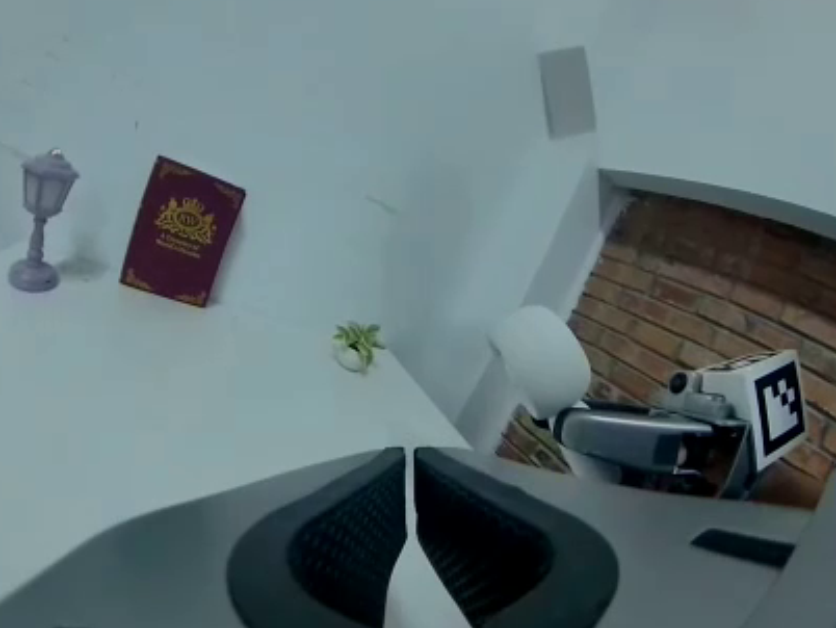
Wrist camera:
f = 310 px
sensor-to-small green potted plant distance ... 55.1 cm
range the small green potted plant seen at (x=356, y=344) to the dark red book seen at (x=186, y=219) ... 36.0 cm
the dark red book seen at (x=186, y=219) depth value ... 44.6 cm
